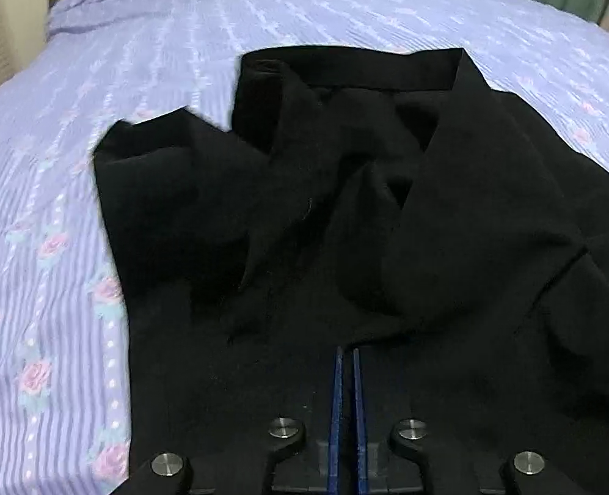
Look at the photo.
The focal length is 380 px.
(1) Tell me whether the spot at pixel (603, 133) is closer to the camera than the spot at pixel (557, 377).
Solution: No
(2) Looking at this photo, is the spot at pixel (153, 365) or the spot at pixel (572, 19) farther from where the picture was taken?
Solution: The spot at pixel (572, 19)
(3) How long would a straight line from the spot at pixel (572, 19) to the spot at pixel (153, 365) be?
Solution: 109.5 cm
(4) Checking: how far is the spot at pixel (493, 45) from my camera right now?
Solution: 37.5 cm
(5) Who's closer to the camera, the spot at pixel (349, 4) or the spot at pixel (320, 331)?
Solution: The spot at pixel (320, 331)
